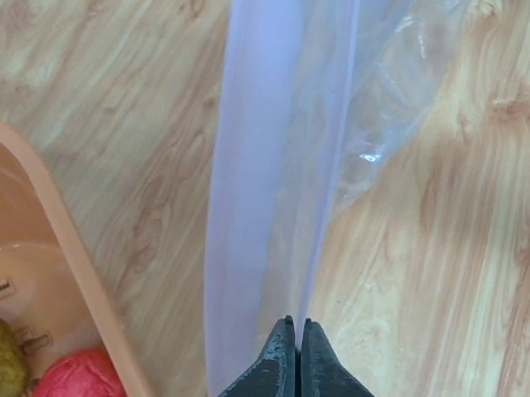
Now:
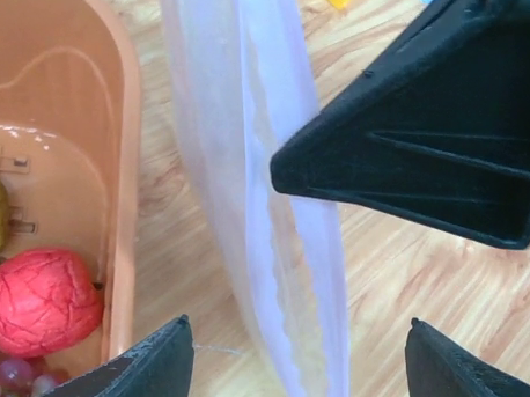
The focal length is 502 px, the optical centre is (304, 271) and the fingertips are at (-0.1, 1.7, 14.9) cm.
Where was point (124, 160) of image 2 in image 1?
[65, 247]
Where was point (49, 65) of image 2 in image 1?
out of view
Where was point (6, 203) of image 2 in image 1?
[9, 332]
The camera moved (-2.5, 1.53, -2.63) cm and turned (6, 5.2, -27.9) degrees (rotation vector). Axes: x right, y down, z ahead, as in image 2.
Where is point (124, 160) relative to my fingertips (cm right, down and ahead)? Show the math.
Same point in image 1: (65, 247)
Lens distortion: small
With the camera's turn undone = (65, 247) rotated by (-6, -5.2, 27.9) degrees = (40, 174)
Shift in x = 40 - 124 = -84 px
Pixels from centre = 40 - 304 = -264 px
Depth = (focal length · move right - pixels from centre · move ahead) / shift = (502 · (-2.5) - (-264) · (-2.63)) / (-84) = (-1255 - 694.32) / (-84) = -1949.32 / (-84) = 23.2 cm
Right of the camera = (x - centre x) · depth / focal length = (124 - 304) · 23.2 / 502 = -8.3 cm
Down from the camera = (y - centre y) · depth / focal length = (160 - 271) · 23.2 / 502 = -5.1 cm
From the fingertips = (right, down, depth) - fingertips = (-8.3, -5.1, 23.2) - (-0.1, 1.7, 14.9) = (-8.2, -6.8, 8.3) cm
Between the fingers? no
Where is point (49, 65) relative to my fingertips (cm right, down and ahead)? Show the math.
Same point in image 1: out of view, so can't triangulate
Estimated depth ≈ 30.3 cm
Right of the camera ≈ -15.6 cm
Down from the camera ≈ -12.6 cm
From the fingertips = (right, down, depth) - fingertips = (-15.6, -12.6, 30.3) - (-0.1, 1.7, 14.9) = (-15.5, -14.3, 15.4) cm
Between the fingers? no
